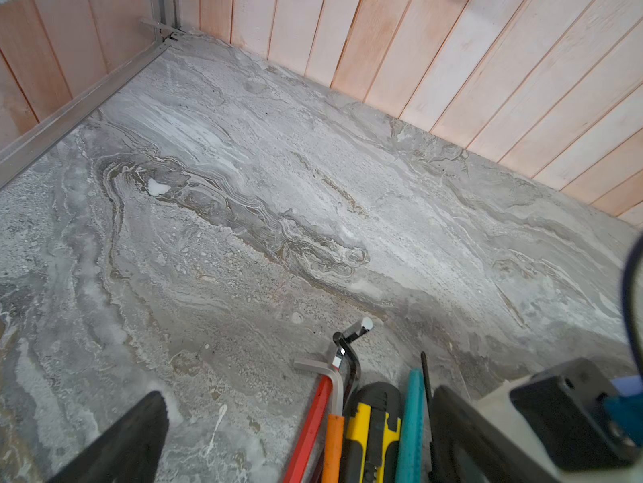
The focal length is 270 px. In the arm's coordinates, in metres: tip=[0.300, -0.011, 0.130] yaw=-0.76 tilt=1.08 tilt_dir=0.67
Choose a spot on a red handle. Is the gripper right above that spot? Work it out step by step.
Red handle: at (298, 461)
Going straight down, the gripper lands at: (251, 426)
Offset right in the picture: about 0.033 m
Offset up in the picture: about -0.019 m
Picture right, in the arm's axes = (cos(yaw), sin(yaw)) = (cos(-0.76), sin(-0.76)) = (0.725, -0.689)
Picture up, in the arm's axes = (-sin(yaw), cos(yaw)) = (0.689, 0.725)
Move = offset right * picture right + offset up * picture up = 0.033 * (0.725, -0.689) + (-0.019) * (0.689, 0.725) = (0.011, -0.037) m
Target = tip + move = (0.300, -0.011) + (0.011, -0.037) = (0.311, -0.048) m
Length of the move = sqrt(0.011^2 + (-0.037)^2) = 0.039 m
Lined up (within 0.02 m)? 0.039 >= 0.02, so no
